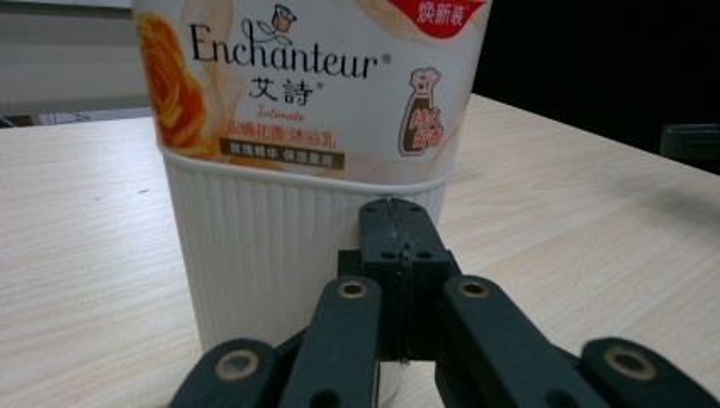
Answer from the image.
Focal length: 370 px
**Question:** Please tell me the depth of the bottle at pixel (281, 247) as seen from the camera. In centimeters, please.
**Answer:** I'd estimate 10.5 cm.

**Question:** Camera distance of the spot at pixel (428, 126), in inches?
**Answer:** The spot at pixel (428, 126) sits about 3.7 in away.

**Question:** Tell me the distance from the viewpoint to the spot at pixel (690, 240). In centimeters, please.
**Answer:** Depth: 31.8 cm.

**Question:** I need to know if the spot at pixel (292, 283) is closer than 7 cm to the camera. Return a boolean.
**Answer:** false

